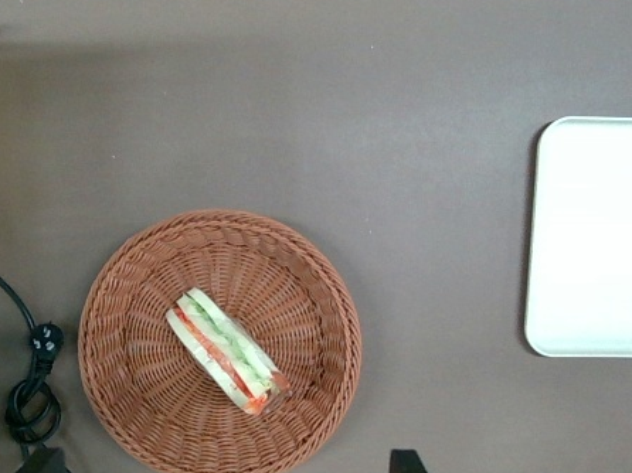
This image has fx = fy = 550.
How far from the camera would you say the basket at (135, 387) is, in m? 0.590 metres
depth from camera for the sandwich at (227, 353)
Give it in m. 0.518 metres
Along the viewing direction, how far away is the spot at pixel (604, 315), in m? 0.644 metres
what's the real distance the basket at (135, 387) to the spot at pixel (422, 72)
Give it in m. 0.467 metres
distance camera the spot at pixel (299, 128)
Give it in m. 0.608 metres
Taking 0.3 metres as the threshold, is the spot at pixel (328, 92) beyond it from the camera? yes
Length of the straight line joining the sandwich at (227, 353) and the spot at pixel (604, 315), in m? 0.431 metres
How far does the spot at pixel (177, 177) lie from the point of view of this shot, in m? 0.599 metres
